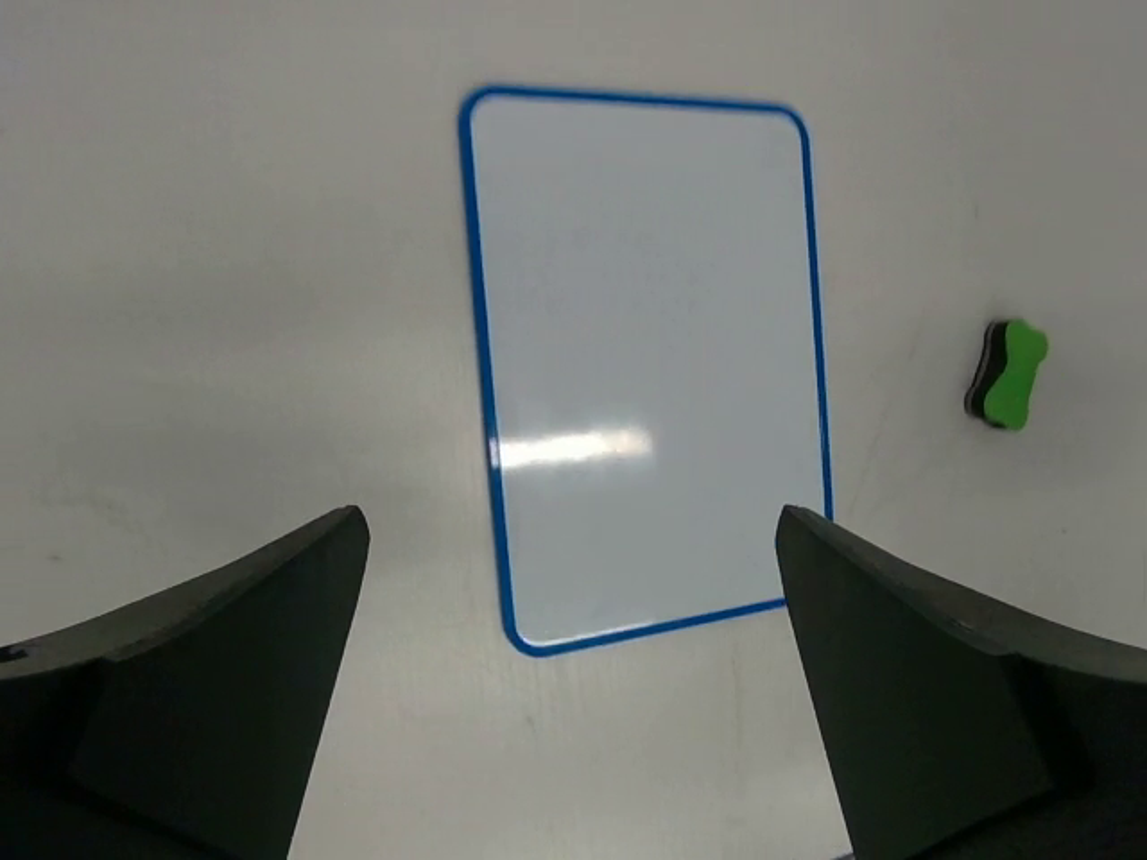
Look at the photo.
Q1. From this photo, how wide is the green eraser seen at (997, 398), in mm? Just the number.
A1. 40

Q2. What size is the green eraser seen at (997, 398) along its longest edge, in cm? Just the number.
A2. 7

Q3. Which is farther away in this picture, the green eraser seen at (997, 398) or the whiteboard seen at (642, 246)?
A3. green eraser

